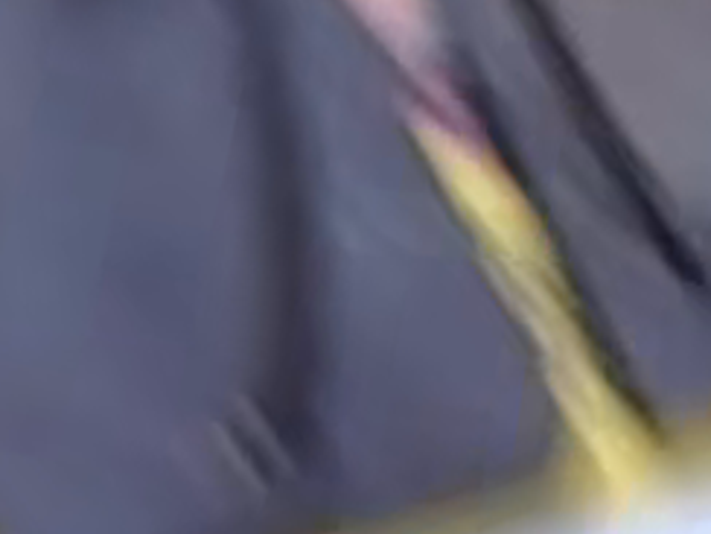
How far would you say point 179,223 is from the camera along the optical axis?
61.8cm

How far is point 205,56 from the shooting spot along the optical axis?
660mm

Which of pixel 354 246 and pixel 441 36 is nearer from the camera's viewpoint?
pixel 354 246

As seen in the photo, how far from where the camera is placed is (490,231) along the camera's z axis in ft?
2.139

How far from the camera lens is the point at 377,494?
0.586 meters

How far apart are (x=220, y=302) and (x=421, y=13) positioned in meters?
0.160

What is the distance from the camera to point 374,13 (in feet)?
2.284

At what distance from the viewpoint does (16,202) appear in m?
0.632

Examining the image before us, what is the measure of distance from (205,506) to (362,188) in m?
0.104

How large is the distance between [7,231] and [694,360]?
0.647ft

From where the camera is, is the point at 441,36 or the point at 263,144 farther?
the point at 441,36

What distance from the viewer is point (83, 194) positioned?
24.82 inches

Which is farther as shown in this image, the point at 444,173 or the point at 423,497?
the point at 444,173

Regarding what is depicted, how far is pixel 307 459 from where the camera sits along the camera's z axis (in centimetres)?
57.9

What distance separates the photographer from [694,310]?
25.52 inches

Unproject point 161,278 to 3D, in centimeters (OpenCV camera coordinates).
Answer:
(-5.2, 0.3, 60.4)

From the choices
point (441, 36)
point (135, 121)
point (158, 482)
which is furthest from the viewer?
point (441, 36)

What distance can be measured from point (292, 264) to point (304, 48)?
0.279ft

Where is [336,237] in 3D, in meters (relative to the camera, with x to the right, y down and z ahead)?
(-0.005, -0.008, 0.614)

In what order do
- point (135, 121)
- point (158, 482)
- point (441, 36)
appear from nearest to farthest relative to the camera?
point (158, 482)
point (135, 121)
point (441, 36)

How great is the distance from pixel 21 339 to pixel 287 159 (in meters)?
0.088

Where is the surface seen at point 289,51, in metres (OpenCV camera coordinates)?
(-0.019, -0.063, 0.660)

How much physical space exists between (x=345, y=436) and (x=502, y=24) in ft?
0.651
